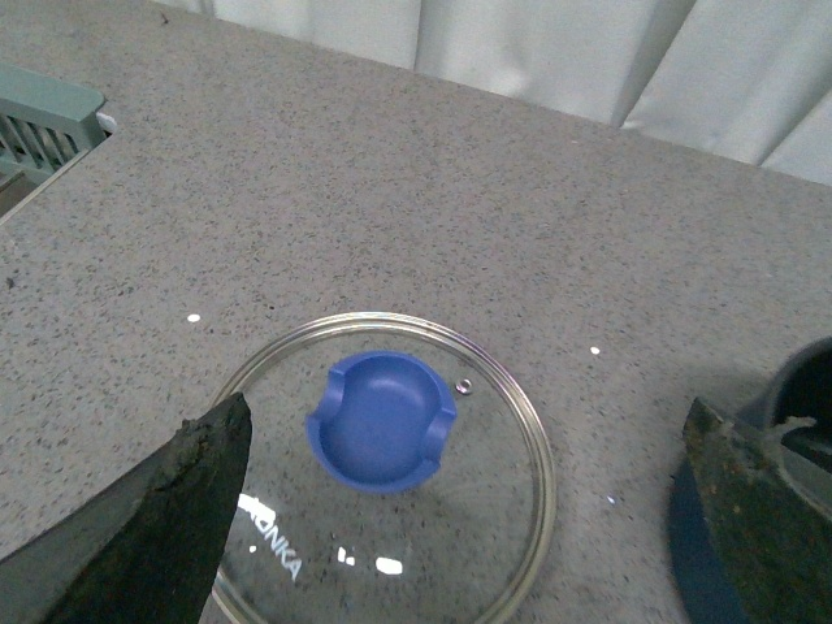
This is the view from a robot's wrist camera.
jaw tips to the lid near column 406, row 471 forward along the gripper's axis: 0.06 metres
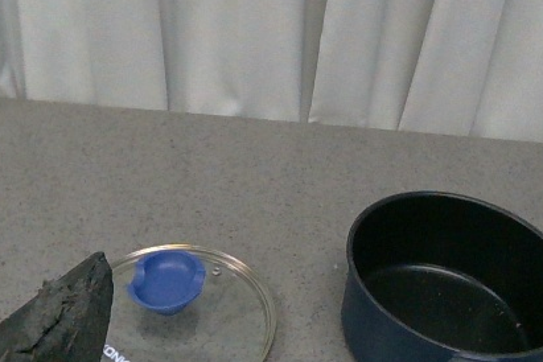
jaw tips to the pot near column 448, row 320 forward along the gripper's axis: 0.24 metres
